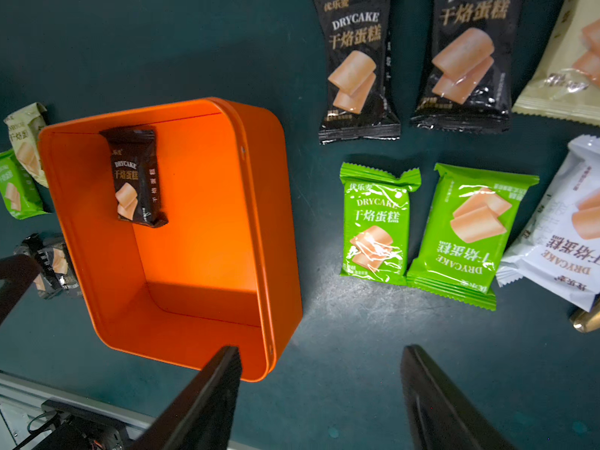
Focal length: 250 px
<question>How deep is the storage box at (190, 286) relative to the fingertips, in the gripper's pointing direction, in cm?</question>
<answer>Moving straight along its axis, the tool tip reaches the level of the storage box at (190, 286) after 14.5 cm.</answer>
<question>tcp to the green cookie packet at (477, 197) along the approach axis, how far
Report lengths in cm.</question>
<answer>In the gripper's forward direction, the gap from the tips to the green cookie packet at (477, 197) measures 7.9 cm.</answer>
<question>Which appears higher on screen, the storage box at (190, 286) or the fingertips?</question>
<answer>In the image, the storage box at (190, 286) appears higher than the fingertips.</answer>
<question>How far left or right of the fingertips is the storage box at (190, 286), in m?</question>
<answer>To be in line with the storage box at (190, 286), the fingertips should slide 0.132 m to the left.</answer>
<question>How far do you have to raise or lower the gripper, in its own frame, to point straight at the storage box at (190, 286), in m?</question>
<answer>The TCP, moving up or down in the gripper's frame to center on the storage box at (190, 286), needs to go 0.087 m down.</answer>
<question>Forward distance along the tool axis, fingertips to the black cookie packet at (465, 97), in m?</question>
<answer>For the fingertips to be even with the black cookie packet at (465, 97), the arm must advance 0.092 m.</answer>
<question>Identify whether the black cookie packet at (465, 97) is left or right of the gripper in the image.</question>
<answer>The black cookie packet at (465, 97) lies to the gripper's right.</answer>
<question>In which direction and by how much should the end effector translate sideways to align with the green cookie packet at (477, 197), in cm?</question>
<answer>In the left-right direction, the green cookie packet at (477, 197) is displaced from the claw by 9.4 cm to the right.</answer>
